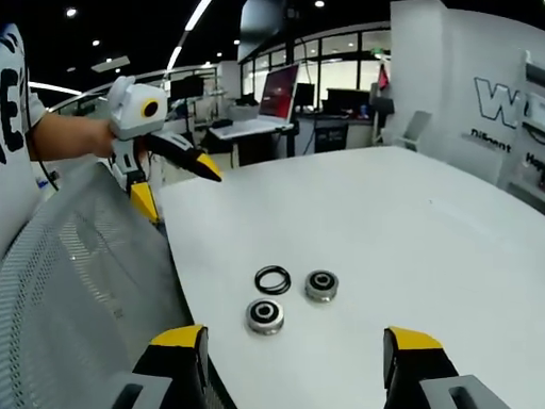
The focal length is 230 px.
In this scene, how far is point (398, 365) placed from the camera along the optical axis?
0.057 m

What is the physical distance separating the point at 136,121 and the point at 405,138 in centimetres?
231.6

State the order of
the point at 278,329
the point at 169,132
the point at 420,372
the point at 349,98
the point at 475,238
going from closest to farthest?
1. the point at 420,372
2. the point at 278,329
3. the point at 169,132
4. the point at 475,238
5. the point at 349,98

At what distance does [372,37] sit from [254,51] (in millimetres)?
2960

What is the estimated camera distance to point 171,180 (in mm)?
2557

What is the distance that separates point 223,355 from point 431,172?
91.2cm

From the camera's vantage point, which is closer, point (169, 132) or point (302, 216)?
point (169, 132)

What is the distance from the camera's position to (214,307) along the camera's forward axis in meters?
0.251

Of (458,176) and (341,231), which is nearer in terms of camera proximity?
(341,231)

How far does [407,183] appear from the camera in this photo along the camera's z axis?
0.601m

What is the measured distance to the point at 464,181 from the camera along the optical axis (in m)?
0.667

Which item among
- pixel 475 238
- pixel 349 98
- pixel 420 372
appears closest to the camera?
pixel 420 372

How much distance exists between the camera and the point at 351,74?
116.55 inches

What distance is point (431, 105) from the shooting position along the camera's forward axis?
169.1 centimetres

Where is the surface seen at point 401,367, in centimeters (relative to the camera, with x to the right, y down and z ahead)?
(4.5, 5.9, 5.6)

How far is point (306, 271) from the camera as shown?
11.97 inches

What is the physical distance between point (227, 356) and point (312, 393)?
94 millimetres

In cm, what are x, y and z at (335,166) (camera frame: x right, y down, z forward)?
(20.5, -12.6, 71.3)

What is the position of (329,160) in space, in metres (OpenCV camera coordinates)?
(0.200, -0.159, 0.777)

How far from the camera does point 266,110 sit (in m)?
0.910

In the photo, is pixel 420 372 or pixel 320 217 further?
pixel 320 217

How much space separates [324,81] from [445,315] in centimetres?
405.0

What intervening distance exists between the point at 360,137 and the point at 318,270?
7.438ft
